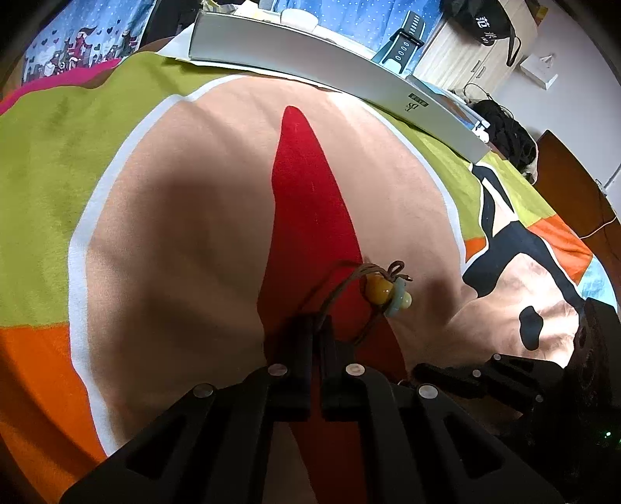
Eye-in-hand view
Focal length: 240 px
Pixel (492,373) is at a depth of 4.9 in.
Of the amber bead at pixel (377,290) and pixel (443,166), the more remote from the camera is pixel (443,166).
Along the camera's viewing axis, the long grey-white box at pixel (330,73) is 5.2 in out.
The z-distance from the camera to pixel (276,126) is 4.6 in.
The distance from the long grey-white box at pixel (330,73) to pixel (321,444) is 8.8 in.
